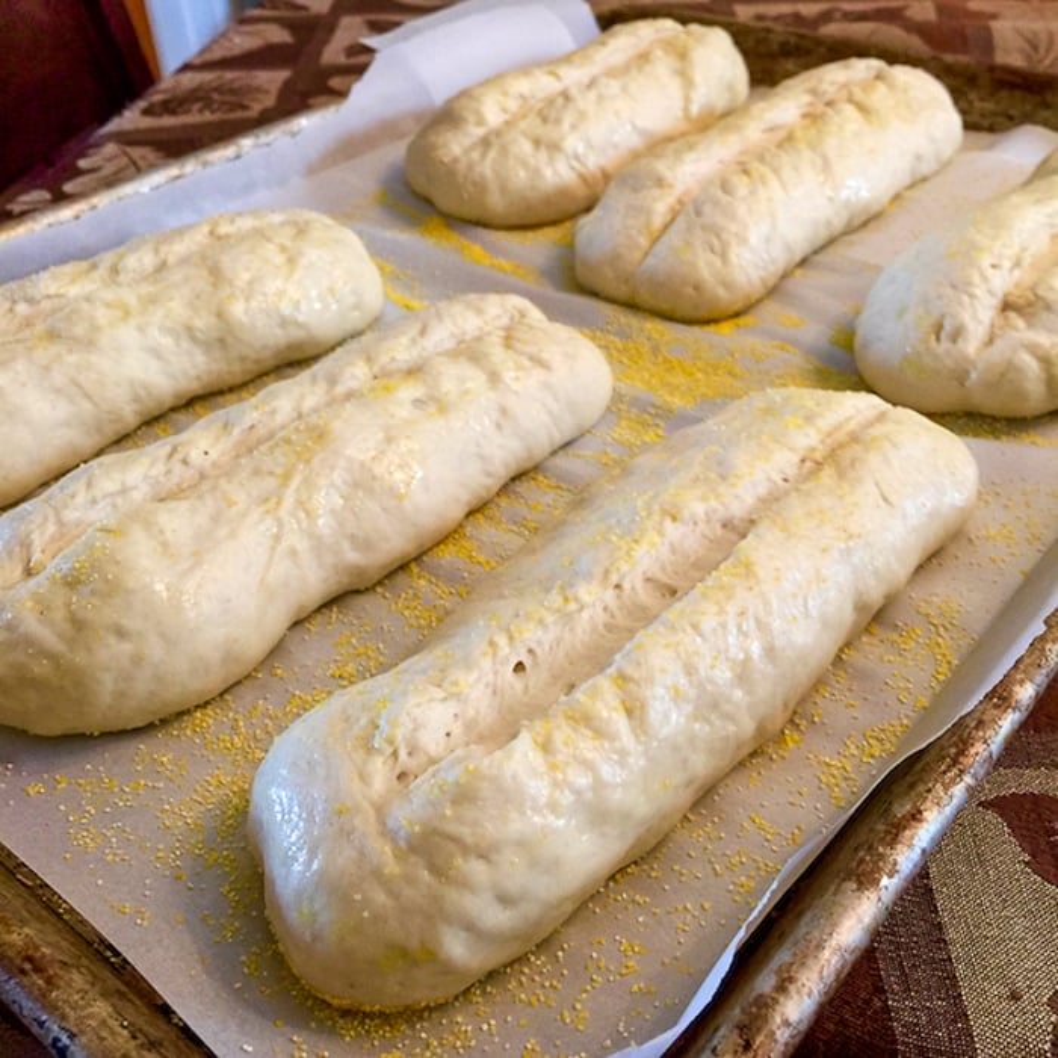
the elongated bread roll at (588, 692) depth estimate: 32 centimetres.
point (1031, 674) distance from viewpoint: 34 centimetres.
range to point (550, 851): 31 centimetres.
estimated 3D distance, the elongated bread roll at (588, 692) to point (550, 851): 3 centimetres.
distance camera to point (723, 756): 33 centimetres.
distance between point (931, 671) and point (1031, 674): 3 centimetres.
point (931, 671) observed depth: 36 centimetres.
